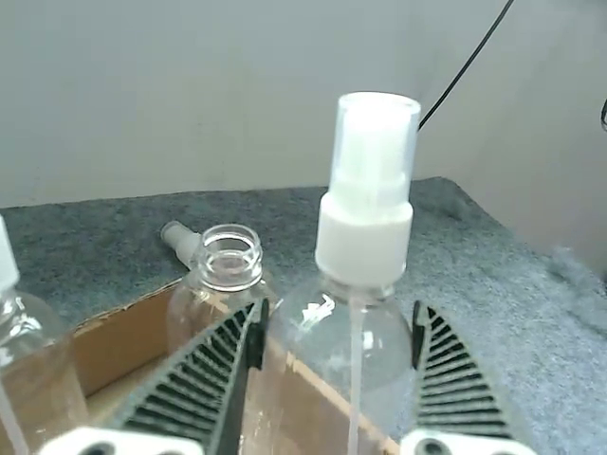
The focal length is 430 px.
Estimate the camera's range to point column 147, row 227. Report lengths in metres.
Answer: 0.314 m
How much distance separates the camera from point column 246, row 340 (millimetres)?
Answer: 108 mm
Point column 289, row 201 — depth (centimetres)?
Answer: 38.3 cm
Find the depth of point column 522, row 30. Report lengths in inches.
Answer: 16.3 in
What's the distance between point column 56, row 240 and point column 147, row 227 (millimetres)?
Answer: 57 mm
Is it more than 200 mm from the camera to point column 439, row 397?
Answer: no
